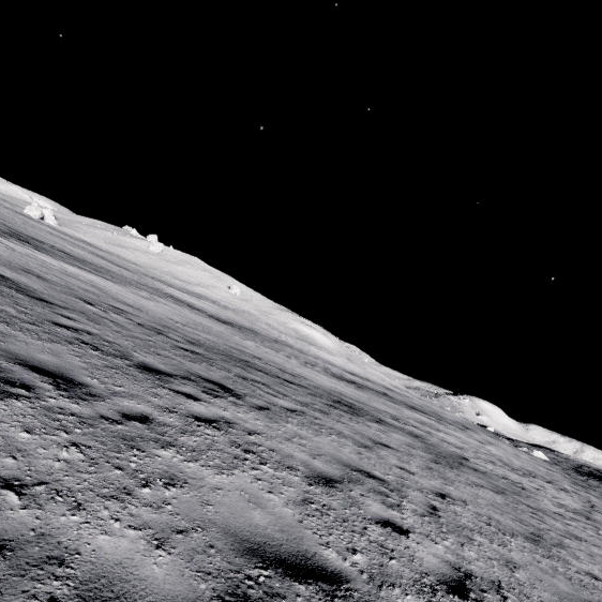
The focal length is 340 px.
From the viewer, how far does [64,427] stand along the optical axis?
11.6 feet

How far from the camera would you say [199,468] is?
400 centimetres

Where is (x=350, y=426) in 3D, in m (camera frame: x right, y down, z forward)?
(1.61, 4.11, 10.99)

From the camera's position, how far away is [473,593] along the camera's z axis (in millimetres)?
4049

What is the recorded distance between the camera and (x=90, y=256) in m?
40.2

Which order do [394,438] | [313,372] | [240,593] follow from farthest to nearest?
[313,372], [394,438], [240,593]

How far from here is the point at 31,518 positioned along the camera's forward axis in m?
2.26

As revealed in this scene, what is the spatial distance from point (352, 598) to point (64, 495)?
2.60 m

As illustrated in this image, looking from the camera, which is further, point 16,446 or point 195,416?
point 195,416

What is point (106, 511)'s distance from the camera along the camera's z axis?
8.69ft

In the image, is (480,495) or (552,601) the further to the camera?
(480,495)

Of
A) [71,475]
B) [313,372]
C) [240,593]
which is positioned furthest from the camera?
[313,372]

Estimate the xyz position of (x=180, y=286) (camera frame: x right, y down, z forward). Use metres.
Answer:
(-23.15, -2.54, 65.64)

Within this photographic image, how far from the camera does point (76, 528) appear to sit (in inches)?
92.7

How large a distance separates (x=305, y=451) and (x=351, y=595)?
3.48m

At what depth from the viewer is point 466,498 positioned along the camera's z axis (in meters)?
8.62

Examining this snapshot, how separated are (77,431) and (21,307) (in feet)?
17.1

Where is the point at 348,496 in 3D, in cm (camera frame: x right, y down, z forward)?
(74, 306, 525)

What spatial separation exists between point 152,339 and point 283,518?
7.97m

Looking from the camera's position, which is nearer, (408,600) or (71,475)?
(71,475)

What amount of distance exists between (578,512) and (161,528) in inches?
820

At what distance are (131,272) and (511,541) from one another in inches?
1867

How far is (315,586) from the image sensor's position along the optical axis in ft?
9.55
